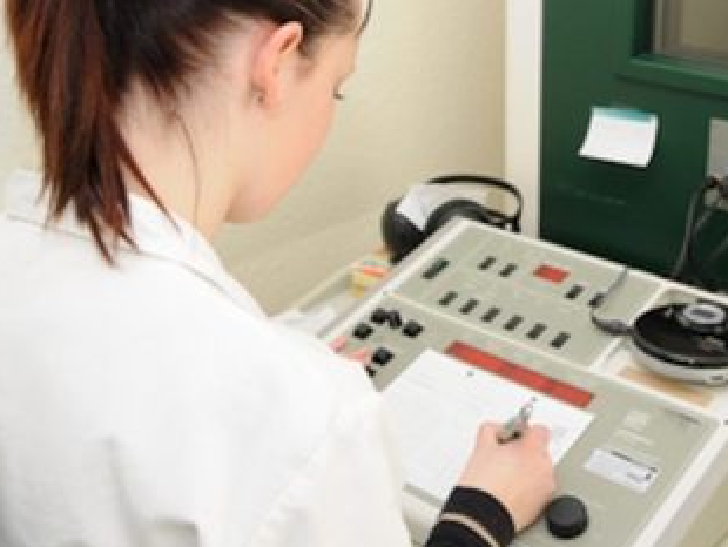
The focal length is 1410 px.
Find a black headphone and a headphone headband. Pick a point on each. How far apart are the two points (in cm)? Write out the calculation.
Black headphone: pixel (447, 212), depth ≈ 175.6 cm
Headphone headband: pixel (489, 184), depth ≈ 185.9 cm
Offset in the image plane ≈ 5.9 cm
Depth offset = 185.9 − 175.6 = 10.3 cm
Total distance = √(offset in the image plane² + depth offset²) = √(5.9² + 10.3²) = 11.9 cm
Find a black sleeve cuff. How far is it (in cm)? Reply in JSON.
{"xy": [468, 534], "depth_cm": 121.4}
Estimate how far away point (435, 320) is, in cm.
152.1
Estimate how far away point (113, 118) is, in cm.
106.6
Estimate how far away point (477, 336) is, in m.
1.490
